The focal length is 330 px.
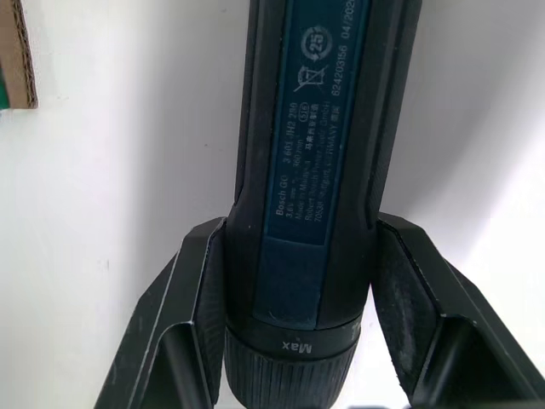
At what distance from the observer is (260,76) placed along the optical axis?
0.215 ft

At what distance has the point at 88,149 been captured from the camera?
122mm

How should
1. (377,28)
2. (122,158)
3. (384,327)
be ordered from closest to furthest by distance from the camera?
(377,28) < (384,327) < (122,158)

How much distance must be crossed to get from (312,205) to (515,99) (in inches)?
2.63

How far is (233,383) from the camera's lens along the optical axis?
0.311 feet

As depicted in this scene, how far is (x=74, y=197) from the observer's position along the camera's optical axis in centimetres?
13.0

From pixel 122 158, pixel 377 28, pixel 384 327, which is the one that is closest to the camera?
pixel 377 28

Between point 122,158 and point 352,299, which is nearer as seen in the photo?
point 352,299

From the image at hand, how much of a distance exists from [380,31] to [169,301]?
0.063 meters

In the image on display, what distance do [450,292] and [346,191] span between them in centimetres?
2.6

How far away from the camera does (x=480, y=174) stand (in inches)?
3.82

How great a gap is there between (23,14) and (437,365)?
151 millimetres

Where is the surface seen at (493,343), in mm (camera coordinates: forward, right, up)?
(54, 36, -23)

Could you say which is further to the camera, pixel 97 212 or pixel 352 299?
pixel 97 212

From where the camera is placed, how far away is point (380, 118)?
66 mm

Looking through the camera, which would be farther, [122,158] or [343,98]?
[122,158]

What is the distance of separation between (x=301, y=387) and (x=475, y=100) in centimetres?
8.8

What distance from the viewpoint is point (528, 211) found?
98 mm

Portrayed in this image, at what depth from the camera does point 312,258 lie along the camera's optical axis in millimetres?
72

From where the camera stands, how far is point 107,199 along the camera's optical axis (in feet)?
0.416

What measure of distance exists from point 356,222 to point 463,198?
0.162 feet

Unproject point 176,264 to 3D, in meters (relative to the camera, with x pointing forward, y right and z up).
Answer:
(0.070, -0.020, -0.013)

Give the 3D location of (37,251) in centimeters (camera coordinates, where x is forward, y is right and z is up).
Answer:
(14.4, -10.0, -2.1)
